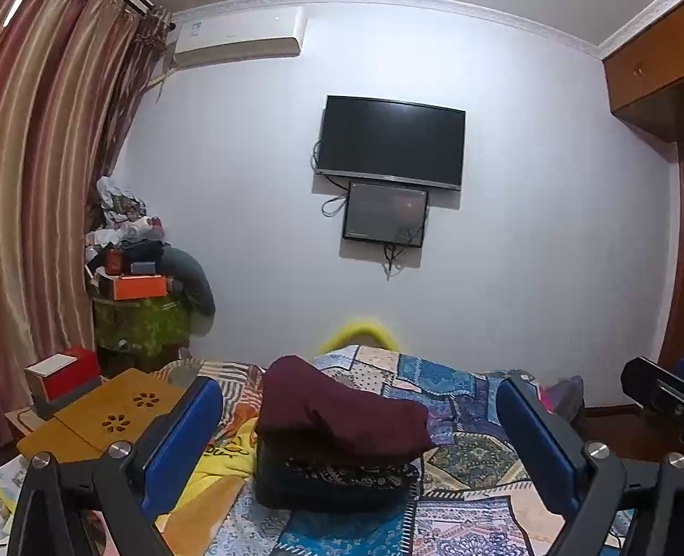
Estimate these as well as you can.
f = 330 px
The scene depth at the spot at pixel (154, 132) is 1.5 m.
The spot at pixel (517, 163) has a depth from the camera of 1.5 m.
The depth of the spot at pixel (262, 34) is 1.4 m.
From where the picture was taken, the spot at pixel (494, 271) is about 1.5 m away.
The z-distance from the camera to the spot at pixel (473, 170) is 1.5 m.
Relative to the camera, the spot at pixel (210, 89) sits at a depth of 1.5 m.
Straight-line distance, the spot at pixel (262, 34) to the spot at pixel (250, 301): 1.4 m.
